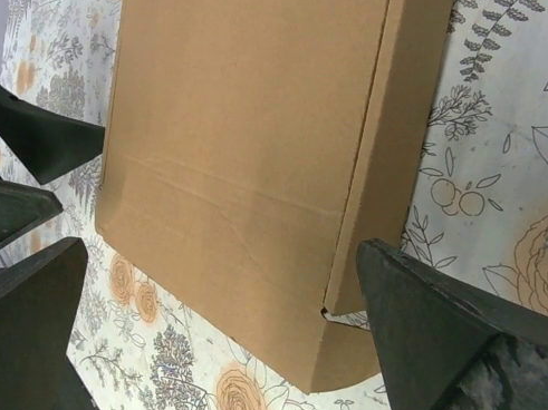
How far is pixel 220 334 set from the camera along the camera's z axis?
26.2cm

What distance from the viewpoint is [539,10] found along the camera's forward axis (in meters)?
0.152

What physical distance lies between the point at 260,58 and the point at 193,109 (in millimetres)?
47

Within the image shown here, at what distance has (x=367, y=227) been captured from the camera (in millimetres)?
155

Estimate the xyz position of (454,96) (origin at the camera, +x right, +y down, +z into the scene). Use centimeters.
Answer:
(6.1, -3.7, 17.0)

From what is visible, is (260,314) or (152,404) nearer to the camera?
(260,314)

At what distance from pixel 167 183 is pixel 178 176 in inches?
0.40

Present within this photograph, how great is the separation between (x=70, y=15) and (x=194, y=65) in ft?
0.993

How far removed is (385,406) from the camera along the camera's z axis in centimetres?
18.9

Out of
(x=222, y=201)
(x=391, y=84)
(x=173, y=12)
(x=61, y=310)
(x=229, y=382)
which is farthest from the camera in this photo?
(x=229, y=382)

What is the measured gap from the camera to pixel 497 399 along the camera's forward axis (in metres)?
0.080

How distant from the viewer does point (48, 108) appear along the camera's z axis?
1.585 ft

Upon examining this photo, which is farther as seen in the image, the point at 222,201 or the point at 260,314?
the point at 222,201

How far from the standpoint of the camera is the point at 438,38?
0.165 metres

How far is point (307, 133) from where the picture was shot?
163 mm

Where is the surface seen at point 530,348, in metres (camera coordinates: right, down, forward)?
(0.035, 0.020, 0.072)

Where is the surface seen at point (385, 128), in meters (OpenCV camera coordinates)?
(0.033, -0.023, 0.148)

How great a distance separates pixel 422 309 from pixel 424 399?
1.9 centimetres

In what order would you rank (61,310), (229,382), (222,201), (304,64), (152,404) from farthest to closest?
1. (152,404)
2. (229,382)
3. (222,201)
4. (304,64)
5. (61,310)

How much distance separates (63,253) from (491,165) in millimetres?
134

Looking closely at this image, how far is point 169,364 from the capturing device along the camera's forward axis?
300 millimetres

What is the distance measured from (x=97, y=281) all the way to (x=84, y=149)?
0.374 ft

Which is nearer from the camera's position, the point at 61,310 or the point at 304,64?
the point at 61,310
